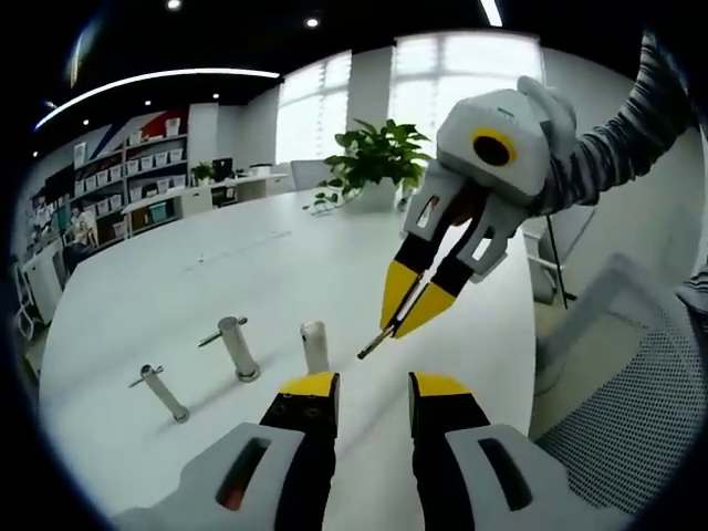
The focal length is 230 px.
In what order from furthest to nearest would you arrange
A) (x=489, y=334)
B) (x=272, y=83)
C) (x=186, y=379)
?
(x=272, y=83) > (x=489, y=334) > (x=186, y=379)

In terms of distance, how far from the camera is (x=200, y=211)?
2.14 meters

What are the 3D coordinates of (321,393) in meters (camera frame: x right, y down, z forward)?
(-0.019, 0.049, 0.083)

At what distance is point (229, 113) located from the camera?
12.251ft

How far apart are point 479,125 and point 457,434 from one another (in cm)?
13.7

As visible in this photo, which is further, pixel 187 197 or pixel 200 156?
pixel 200 156

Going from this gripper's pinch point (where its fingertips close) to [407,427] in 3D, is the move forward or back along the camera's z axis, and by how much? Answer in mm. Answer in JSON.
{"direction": "forward", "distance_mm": 45}

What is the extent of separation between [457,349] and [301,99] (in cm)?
429.1

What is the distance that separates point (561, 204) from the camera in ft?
0.50

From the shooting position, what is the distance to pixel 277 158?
12.363 ft

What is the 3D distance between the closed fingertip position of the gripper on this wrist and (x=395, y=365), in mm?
117

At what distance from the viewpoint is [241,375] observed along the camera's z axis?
0.19 m

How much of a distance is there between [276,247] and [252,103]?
541.4 cm

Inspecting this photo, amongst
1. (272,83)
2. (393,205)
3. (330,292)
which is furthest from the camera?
(272,83)

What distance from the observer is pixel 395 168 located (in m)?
0.79

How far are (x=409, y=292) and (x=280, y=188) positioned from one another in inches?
135.66

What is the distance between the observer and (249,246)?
0.50m

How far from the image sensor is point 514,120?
8.3 centimetres

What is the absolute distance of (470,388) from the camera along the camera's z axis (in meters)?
0.19

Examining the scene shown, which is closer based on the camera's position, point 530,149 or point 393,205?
point 530,149

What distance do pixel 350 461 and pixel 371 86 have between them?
10.745 feet

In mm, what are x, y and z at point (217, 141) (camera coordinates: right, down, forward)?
(-3306, -2840, 3754)

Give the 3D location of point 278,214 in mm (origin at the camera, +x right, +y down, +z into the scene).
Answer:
(-325, -205, 785)

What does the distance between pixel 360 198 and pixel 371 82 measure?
98.17 inches

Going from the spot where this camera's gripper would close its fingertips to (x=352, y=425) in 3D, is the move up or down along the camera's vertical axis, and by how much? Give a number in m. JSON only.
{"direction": "down", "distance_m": 0.068}

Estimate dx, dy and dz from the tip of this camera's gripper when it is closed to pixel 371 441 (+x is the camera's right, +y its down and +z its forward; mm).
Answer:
(-1, 75, 32)

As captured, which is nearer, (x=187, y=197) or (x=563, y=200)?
(x=563, y=200)
